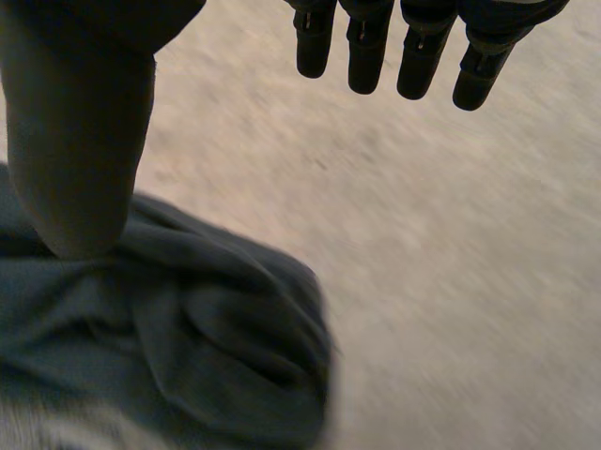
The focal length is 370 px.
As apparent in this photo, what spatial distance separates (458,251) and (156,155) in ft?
1.68

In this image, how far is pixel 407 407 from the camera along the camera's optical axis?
0.68m

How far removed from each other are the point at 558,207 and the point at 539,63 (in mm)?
227

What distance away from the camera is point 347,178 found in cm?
58.6

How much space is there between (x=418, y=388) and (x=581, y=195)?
426 mm

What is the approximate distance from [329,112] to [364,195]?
0.464ft

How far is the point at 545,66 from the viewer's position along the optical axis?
548mm

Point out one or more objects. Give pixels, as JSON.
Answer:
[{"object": "dark garment", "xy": [189, 356]}]

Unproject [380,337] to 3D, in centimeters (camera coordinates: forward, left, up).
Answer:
(64.4, -14.6, -20.3)

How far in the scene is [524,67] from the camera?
549 millimetres

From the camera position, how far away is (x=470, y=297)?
626 mm

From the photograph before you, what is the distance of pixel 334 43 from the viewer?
1.781 ft

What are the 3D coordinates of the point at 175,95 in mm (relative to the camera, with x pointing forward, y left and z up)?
(561, 186, 193)

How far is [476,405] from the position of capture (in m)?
0.67

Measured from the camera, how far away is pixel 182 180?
58.8 centimetres

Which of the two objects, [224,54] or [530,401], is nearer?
[224,54]
